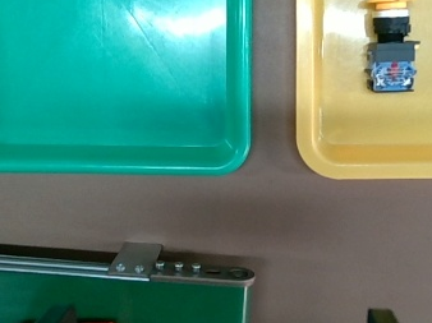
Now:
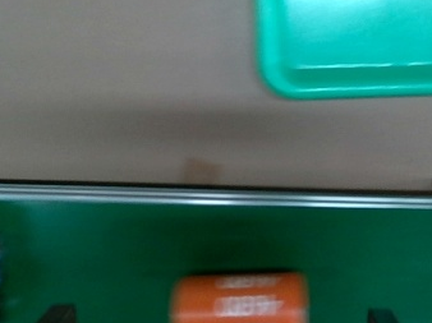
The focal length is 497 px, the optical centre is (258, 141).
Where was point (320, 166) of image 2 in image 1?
[19, 227]
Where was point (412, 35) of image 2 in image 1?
[92, 119]
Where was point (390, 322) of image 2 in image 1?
on the gripper
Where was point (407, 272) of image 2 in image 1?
out of view
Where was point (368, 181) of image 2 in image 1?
[62, 242]
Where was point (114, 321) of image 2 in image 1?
out of view
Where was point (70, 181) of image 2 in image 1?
out of view
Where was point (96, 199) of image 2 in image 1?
out of view
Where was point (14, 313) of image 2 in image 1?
out of view
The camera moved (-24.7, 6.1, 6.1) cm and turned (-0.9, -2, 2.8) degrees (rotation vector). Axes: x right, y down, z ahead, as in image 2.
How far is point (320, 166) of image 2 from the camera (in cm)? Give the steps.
In image 1: (19, 227)
Lens distortion: small
With the camera's turn undone = (19, 227) rotated by (0.9, 2, -2.8) degrees = (45, 229)
Parallax in x = 45 − 320 = -275 px
Pixels from centre = 45 − 258 = -213 px
Depth = (focal length × move right − pixels from centre × move ahead) ÷ parallax = (497 × (-24.7) − (-213) × 6.1) ÷ (-275) = (-12275.9 − (-1299.3)) ÷ (-275) = -10976.6 ÷ (-275) = 39.9 cm
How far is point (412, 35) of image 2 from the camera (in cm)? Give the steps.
In image 1: (92, 119)
Lens distortion: small
With the camera's turn undone = (92, 119) rotated by (0.9, 2, -2.8) degrees = (110, 119)
Parallax in x = 110 − 412 = -302 px
Pixels from centre = 110 − 258 = -148 px
Depth = (focal length × move right − pixels from centre × move ahead) ÷ parallax = (497 × (-24.7) − (-148) × 6.1) ÷ (-302) = (-12275.9 − (-902.8)) ÷ (-302) = -11373.1 ÷ (-302) = 37.7 cm
